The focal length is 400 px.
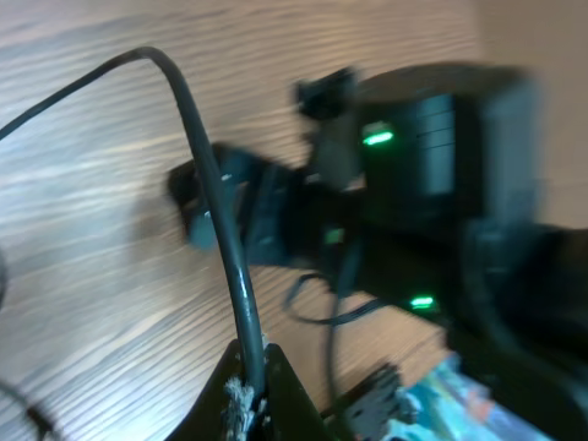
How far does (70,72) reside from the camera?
340mm

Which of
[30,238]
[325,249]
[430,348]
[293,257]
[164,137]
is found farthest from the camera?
[430,348]

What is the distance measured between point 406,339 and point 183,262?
367mm

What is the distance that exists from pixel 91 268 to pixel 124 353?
86 mm

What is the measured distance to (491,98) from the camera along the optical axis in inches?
5.81

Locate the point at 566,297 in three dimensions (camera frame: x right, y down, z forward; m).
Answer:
(0.102, 0.029, 0.157)

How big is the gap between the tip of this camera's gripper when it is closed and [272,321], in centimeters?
37.7

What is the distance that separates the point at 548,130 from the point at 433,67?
634 millimetres

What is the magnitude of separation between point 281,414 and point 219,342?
0.381 m

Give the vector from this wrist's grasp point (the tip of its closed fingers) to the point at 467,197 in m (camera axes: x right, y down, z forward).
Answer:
(0.079, -0.043, 0.073)

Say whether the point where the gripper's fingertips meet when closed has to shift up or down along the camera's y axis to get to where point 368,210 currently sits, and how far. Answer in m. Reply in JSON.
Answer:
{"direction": "up", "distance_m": 0.039}

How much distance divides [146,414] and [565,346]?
1.171 ft

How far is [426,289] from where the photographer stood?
19.3cm

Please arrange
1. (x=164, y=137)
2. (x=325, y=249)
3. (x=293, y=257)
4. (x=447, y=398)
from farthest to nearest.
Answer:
(x=447, y=398)
(x=164, y=137)
(x=293, y=257)
(x=325, y=249)

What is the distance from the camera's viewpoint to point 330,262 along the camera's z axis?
0.763 ft

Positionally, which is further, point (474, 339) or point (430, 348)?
point (430, 348)

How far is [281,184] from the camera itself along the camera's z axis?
24.7 cm

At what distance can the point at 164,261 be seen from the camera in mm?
388

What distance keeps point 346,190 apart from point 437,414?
3.418ft

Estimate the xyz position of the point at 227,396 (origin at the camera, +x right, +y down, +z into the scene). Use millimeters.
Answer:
(-11, 29, 66)

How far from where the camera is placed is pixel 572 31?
64.0 centimetres

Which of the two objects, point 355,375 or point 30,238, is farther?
point 355,375

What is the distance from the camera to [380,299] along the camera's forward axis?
22.1 centimetres

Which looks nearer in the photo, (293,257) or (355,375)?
(293,257)

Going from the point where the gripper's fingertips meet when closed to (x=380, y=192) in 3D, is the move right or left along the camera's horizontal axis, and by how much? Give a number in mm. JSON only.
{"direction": "right", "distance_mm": 48}

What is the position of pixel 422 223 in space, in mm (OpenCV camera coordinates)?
(56, 1, 180)

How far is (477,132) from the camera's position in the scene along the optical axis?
15.3 centimetres
